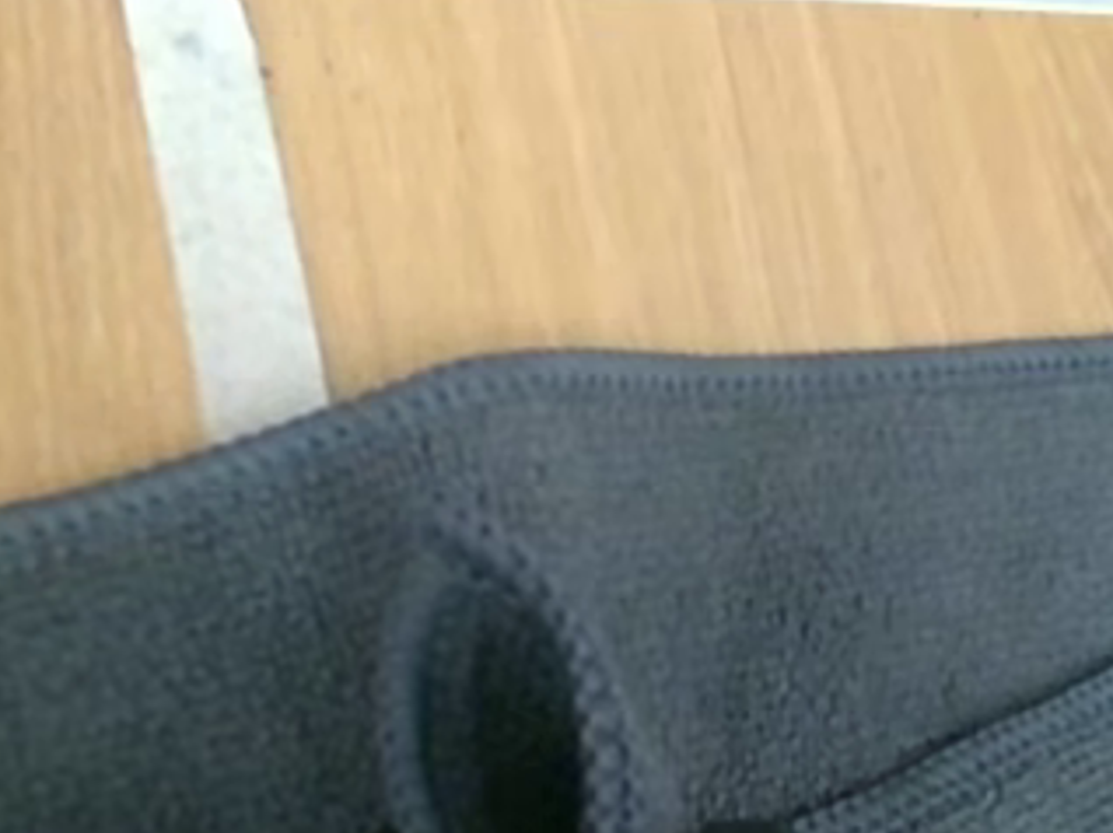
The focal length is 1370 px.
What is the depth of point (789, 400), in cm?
15.2
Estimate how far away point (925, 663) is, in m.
0.153
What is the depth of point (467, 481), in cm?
13.4
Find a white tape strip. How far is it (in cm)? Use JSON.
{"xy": [243, 295], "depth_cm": 13.0}
